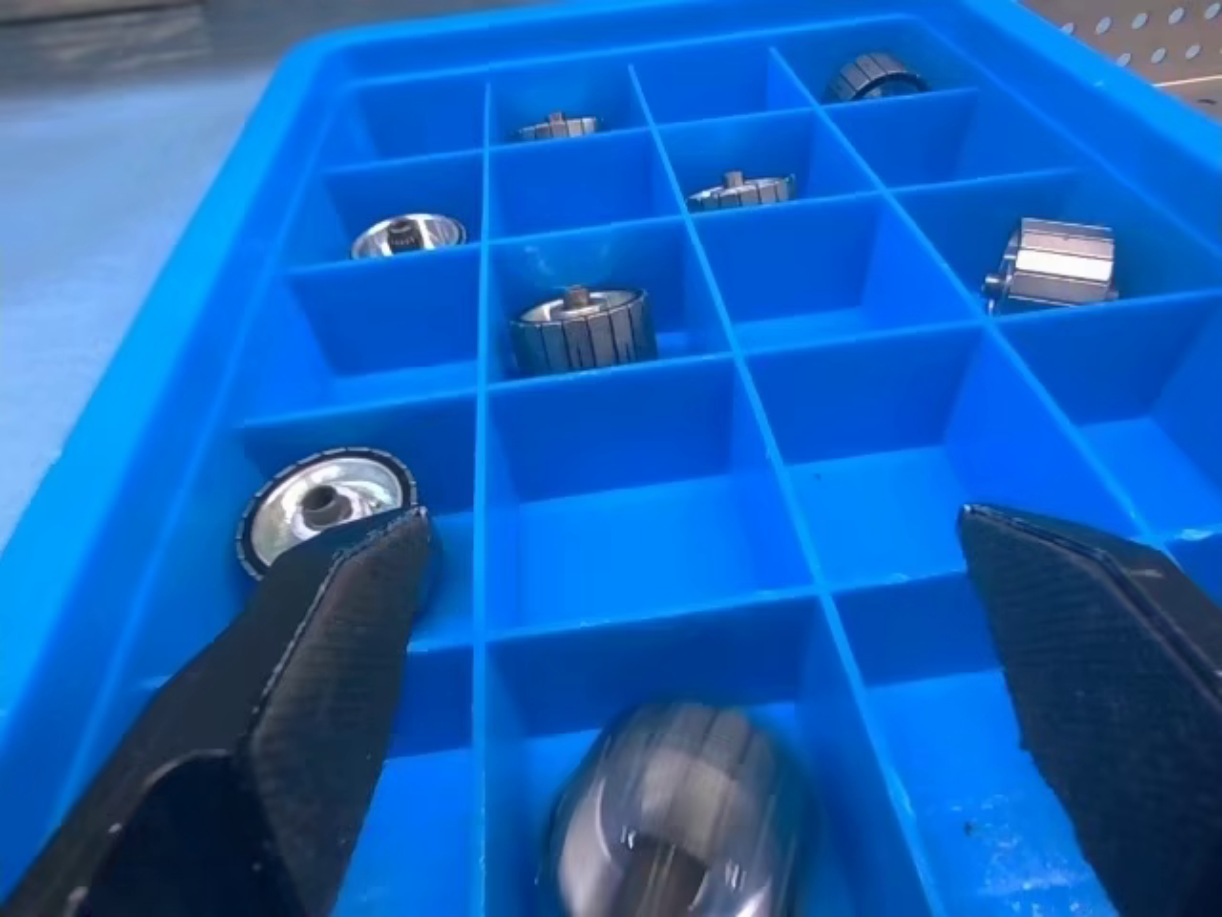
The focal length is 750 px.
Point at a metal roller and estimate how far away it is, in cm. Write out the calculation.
Pixel: (587, 329)
Edge pixels: (513, 337), (651, 318)
Size in pixels = √((651 − 513)² + (337 − 318)²) = 139 px
Physical size ≈ 3.4 cm
Distance = focal length × physical size ÷ size in pixels = 750 × 3.4 ÷ 139 = 18.3 cm
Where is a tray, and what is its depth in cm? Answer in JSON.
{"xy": [715, 520], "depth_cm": 16.2}
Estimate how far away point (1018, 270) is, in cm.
17.0
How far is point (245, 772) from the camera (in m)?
0.057
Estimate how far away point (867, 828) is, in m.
0.102
